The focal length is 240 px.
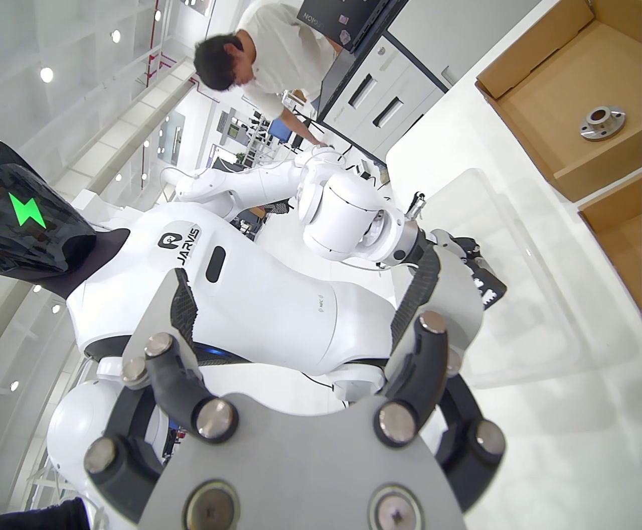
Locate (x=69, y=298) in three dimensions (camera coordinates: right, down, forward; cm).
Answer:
(-38.2, 6.5, 37.5)

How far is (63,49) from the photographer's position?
3168 mm

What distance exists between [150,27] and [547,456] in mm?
7287

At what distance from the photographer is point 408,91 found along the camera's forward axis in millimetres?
807

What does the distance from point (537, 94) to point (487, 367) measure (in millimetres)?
488

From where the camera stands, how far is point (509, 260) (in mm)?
357

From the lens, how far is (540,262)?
1.045 feet

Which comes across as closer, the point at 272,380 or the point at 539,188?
the point at 539,188

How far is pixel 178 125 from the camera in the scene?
518.1cm

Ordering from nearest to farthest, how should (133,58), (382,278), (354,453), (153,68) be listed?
(354,453), (382,278), (133,58), (153,68)

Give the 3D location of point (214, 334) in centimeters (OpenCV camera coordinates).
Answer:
(-14.8, 12.1, 38.4)

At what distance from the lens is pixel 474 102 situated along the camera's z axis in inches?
20.66

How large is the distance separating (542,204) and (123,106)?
6754 mm

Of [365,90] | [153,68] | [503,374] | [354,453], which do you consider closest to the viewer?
[354,453]

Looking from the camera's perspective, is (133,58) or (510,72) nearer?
(510,72)

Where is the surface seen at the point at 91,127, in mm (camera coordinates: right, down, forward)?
(-3967, -2411, 4233)

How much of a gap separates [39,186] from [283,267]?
412mm

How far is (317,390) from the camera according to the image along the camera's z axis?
5.610 ft

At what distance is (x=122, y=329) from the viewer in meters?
0.330

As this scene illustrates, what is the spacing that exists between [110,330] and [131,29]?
21.215 feet

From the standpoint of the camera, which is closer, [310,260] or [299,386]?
[299,386]

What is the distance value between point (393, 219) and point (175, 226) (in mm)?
335

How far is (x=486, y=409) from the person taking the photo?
1.033 feet
